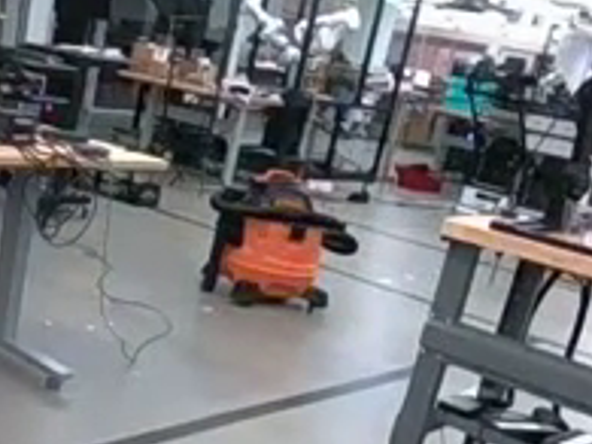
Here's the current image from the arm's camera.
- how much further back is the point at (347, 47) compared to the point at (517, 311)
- Something like 2.88 meters.
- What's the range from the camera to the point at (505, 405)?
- It's 3.15 meters away.
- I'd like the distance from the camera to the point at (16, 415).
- About 2.82 meters.
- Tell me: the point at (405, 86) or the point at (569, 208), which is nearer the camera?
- The point at (569, 208) sits closer.
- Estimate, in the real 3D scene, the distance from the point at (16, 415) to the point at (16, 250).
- Looks like 0.60 meters.
